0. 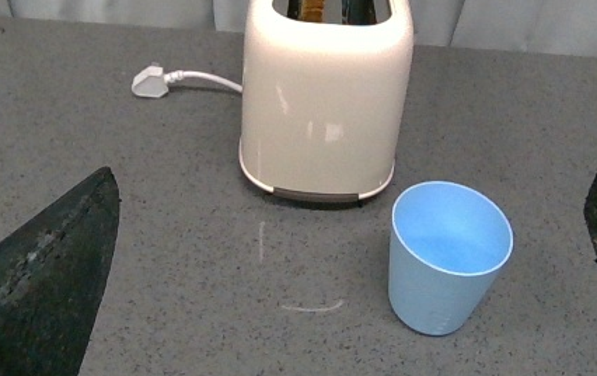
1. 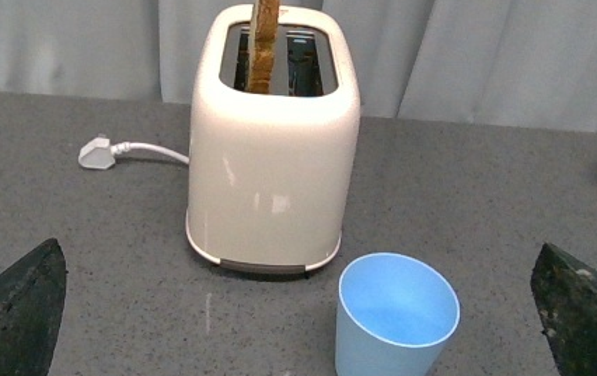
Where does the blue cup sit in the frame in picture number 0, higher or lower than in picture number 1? Higher
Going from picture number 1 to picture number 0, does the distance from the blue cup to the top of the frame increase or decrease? Decrease
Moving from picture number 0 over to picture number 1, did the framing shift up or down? Up
